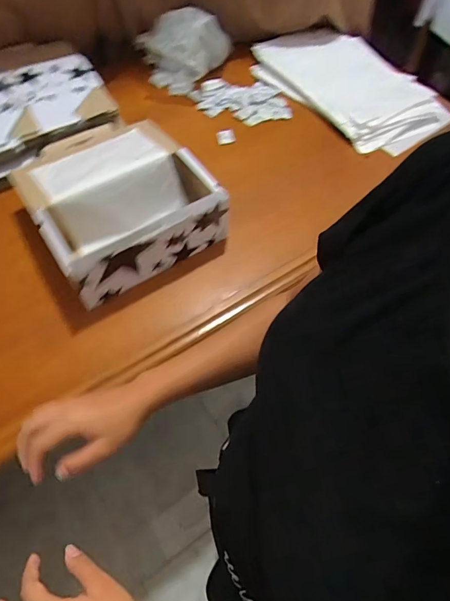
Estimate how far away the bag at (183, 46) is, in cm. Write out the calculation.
Endpoints: (150, 79), (218, 20)
True size ~ 20.9 cm
Apparent size = sqrt((218 - 150)**2 + (79 - 20)**2) = 90 px
Focal length ~ 410 px
Depth = focal length * true size / apparent size = 410 * 20.9 / 90 = 95.2 cm
